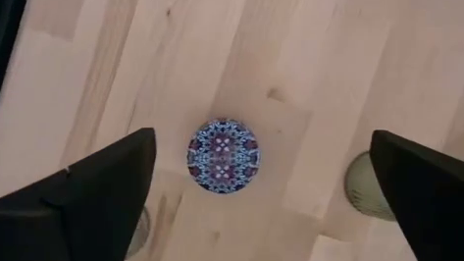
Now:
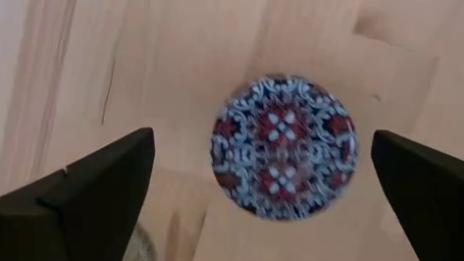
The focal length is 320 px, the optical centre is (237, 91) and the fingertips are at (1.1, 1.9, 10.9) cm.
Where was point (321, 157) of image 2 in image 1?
[241, 160]
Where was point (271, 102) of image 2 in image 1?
[217, 133]
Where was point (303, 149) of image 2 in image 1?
[232, 156]
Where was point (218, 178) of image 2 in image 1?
[190, 170]
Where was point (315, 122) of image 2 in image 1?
[238, 143]
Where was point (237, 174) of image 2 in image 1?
[200, 168]
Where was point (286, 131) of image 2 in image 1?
[224, 147]
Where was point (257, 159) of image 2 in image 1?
[210, 160]
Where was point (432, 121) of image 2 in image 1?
[309, 145]
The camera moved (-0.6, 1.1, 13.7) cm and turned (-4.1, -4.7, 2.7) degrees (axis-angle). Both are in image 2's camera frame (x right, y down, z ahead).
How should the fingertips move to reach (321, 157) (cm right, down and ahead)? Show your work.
Match in image 1: (241, 160)
Lens distortion: small
With the camera's turn undone = (241, 160) rotated by (4.1, 4.7, -2.7) degrees = (270, 136)
Disparity in x = 270 - 321 = -51 px
Pixels from centre = 270 - 237 = 33 px
Depth = (focal length × move right - pixels from centre × move ahead) / disparity = (320 × (-0.6) - 33 × 13.7) / (-51) = (-192 - 452.1) / (-51) = -644.1 / (-51) = 12.6 cm
Right of the camera = (x - centre x) × depth / focal length = (321 - 237) × 12.6 / 320 = 3.3 cm
Down from the camera = (y - centre y) × depth / focal length = (157 - 91) × 12.6 / 320 = 2.6 cm
Offset = (right, down, depth) - fingertips = (3.3, 2.6, 12.6) - (1.1, 1.9, 10.9) = (2.2, 0.7, 1.7) cm
Between the fingers? maybe
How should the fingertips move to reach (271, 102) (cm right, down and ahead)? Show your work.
Match in image 1: (217, 133)
Lens distortion: small
With the camera's turn undone = (217, 133) rotated by (4.1, 4.7, -2.7) degrees = (245, 110)
Disparity in x = 245 - 271 = -26 px
Pixels from centre = 245 - 237 = 8 px
Depth = (focal length × move right - pixels from centre × move ahead) / disparity = (320 × (-0.6) - 8 × 13.7) / (-26) = (-192 - 109.6) / (-26) = -301.6 / (-26) = 11.6 cm
Right of the camera = (x - centre x) × depth / focal length = (271 - 237) × 11.6 / 320 = 1.2 cm
Down from the camera = (y - centre y) × depth / focal length = (102 - 91) × 11.6 / 320 = 0.4 cm
Offset = (right, down, depth) - fingertips = (1.2, 0.4, 11.6) - (1.1, 1.9, 10.9) = (0.1, -1.5, 0.7) cm
Between the fingers? maybe
